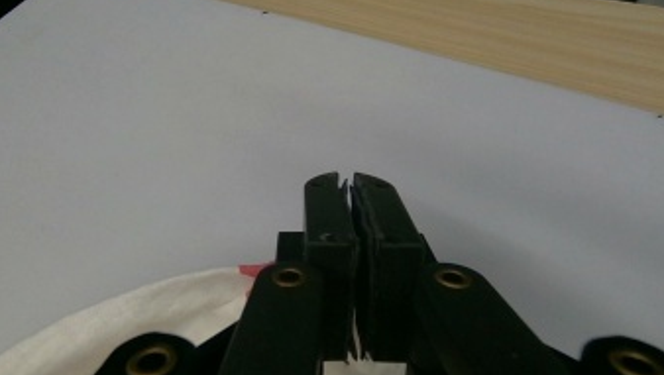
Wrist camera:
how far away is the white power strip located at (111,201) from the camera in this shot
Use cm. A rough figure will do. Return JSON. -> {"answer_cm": null}
